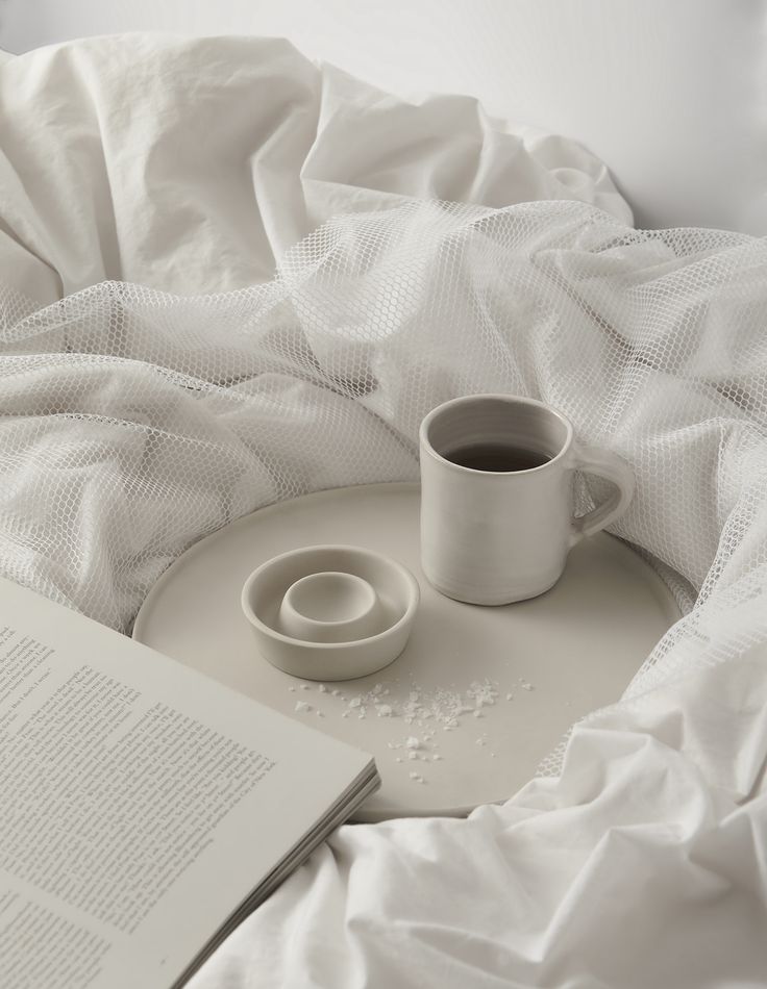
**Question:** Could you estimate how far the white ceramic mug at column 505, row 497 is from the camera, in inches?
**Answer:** 39.3

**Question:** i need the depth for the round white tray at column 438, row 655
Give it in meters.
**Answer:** 1.018

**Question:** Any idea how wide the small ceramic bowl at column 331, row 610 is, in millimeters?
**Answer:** 95

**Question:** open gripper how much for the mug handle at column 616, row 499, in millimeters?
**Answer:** 35

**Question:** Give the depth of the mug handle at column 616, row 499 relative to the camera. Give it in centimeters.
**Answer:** 105.7

